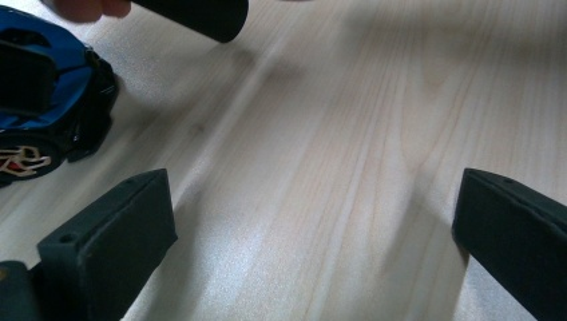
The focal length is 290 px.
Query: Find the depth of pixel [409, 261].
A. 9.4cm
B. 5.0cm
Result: A.
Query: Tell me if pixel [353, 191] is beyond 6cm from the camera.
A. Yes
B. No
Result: A.
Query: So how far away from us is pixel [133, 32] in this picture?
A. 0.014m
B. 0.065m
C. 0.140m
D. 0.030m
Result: C.
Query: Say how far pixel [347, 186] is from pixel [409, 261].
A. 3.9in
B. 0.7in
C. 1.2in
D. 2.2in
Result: C.
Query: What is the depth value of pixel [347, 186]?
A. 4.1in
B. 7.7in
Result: A.
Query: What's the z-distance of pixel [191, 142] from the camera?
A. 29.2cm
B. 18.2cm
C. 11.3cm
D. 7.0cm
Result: C.
